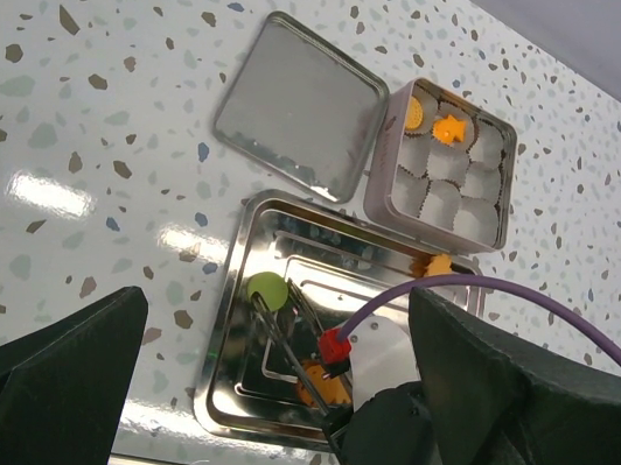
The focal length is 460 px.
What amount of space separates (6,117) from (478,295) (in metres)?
0.574

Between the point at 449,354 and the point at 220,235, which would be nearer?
the point at 449,354

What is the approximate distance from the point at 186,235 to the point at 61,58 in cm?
21.1

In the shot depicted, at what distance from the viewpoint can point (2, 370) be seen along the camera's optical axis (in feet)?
0.261

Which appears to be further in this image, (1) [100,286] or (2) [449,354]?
(1) [100,286]

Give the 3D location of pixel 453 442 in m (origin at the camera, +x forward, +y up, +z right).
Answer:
(0.109, -0.050, 0.034)

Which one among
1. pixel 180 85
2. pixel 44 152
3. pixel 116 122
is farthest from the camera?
pixel 180 85

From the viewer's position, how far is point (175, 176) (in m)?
0.464

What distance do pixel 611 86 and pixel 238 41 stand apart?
70.2cm

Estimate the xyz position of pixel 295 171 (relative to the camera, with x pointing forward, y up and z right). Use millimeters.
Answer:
(525, 70, -17)

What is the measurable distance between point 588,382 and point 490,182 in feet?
1.916

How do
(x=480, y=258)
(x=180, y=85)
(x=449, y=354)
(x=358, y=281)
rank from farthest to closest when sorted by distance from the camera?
(x=480, y=258), (x=358, y=281), (x=180, y=85), (x=449, y=354)

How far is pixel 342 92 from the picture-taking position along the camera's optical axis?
1.867 feet

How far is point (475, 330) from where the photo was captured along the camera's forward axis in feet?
0.337

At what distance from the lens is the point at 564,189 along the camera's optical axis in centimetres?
73.3

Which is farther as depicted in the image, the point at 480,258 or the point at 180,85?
the point at 480,258

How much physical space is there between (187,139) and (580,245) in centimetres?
62.9

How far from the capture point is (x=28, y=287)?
39.5cm

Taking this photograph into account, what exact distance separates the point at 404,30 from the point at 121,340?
619mm

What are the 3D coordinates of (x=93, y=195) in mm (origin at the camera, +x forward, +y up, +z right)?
(428, 36, -207)

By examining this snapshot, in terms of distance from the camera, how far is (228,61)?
19.96 inches

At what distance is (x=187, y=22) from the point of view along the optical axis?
49.2 cm

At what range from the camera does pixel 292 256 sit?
509 mm
